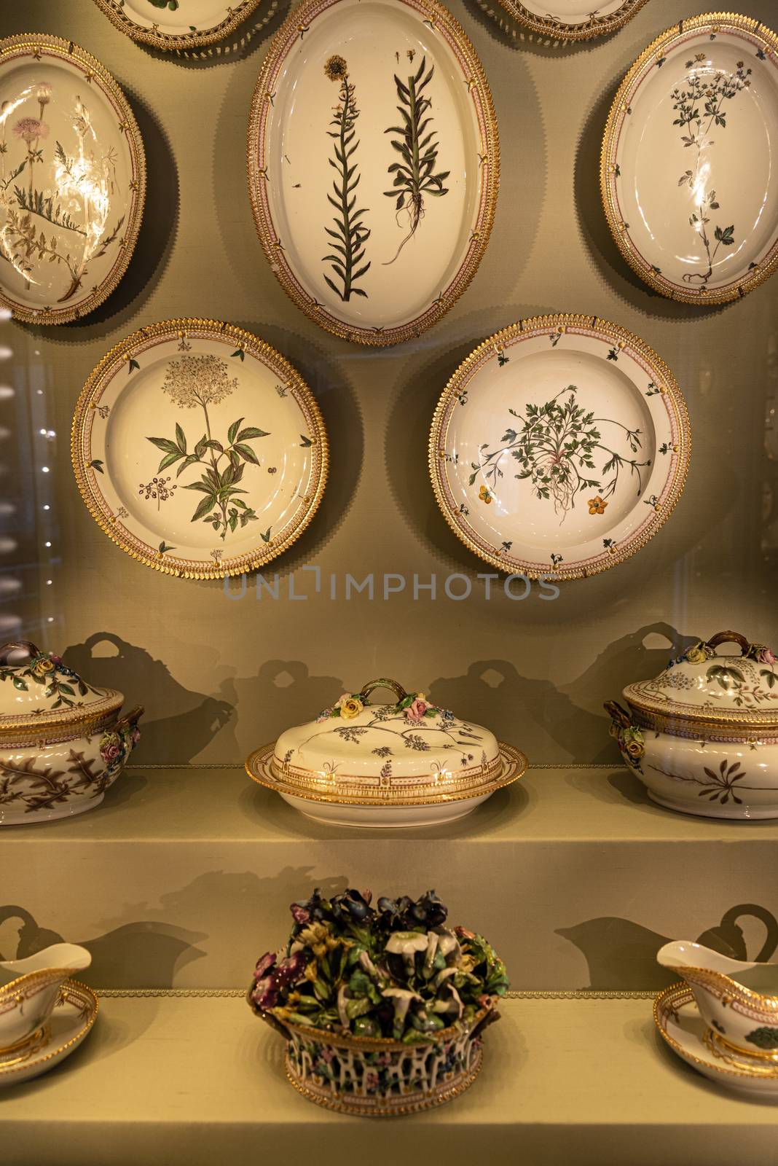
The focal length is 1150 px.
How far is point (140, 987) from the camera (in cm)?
152.9
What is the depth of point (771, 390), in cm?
177.1
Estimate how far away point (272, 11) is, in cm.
172.7
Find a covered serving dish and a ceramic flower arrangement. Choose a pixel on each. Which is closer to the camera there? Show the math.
Covered serving dish: pixel (386, 761), depth ~ 148.6 cm
Ceramic flower arrangement: pixel (379, 1002), depth ~ 125.8 cm
Compare the depths: 125.8 < 148.6
Closer to the camera: ceramic flower arrangement
